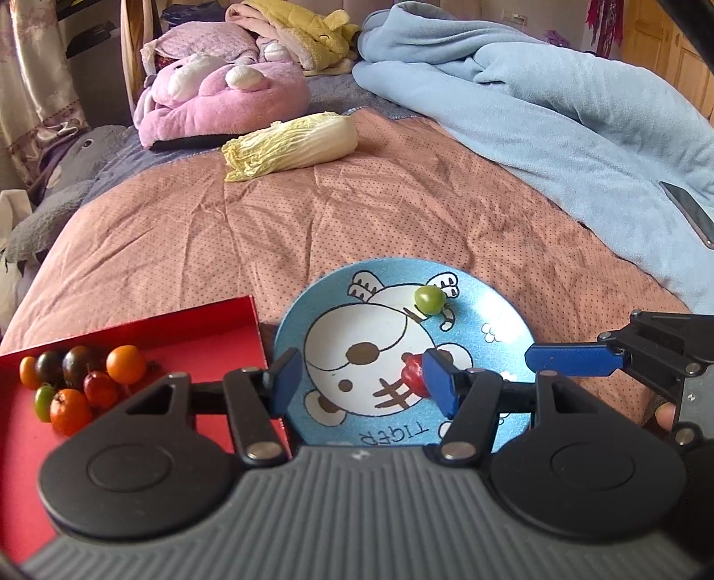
The direct distance between the green tomato at (429, 301) and the pink plush at (223, 98) works out to 49.3 cm.
The direct distance between the red tray at (134, 324) and the blue cartoon plate at (500, 312) works out to 31.8 cm.
The direct distance between the napa cabbage at (290, 147) and the small red fruit at (413, 373) works out to 36.5 cm.
Side to side, the width of the green tomato is about 2.8 cm.
Ranking the green tomato and the small red fruit by depth, the farther comes out as the green tomato.
The distance from the camera to the pink plush is 48.7 cm.
